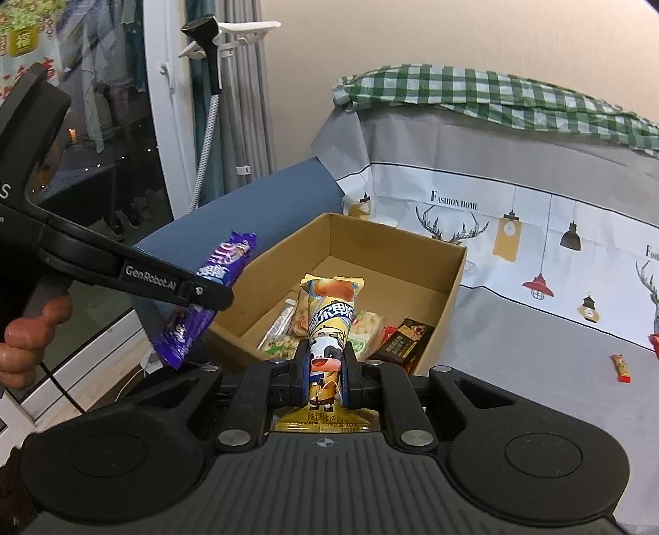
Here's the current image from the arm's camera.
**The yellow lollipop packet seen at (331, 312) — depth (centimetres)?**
14.2 centimetres.

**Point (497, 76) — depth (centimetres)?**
58.9 centimetres.

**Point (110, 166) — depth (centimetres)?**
117.6 centimetres.

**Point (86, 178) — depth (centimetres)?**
111.3 centimetres.

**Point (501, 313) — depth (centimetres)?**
50.7 centimetres.

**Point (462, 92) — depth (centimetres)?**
60.8 centimetres.

